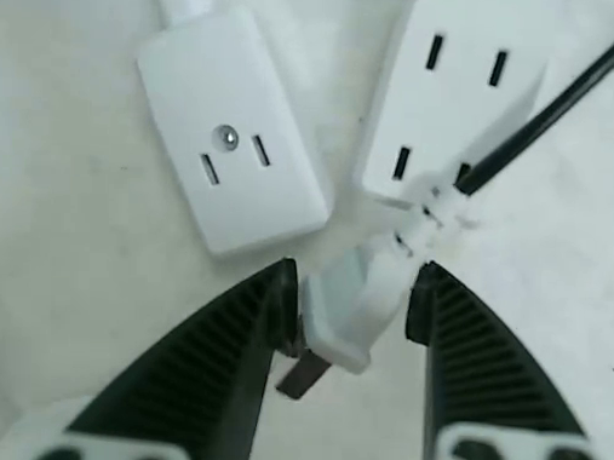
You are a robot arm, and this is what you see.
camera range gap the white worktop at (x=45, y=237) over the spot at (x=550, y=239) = 3.0cm
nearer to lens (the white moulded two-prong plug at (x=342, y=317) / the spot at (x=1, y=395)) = the white moulded two-prong plug at (x=342, y=317)
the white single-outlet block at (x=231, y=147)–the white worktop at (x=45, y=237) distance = 7.0cm
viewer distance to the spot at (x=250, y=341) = 10.8cm
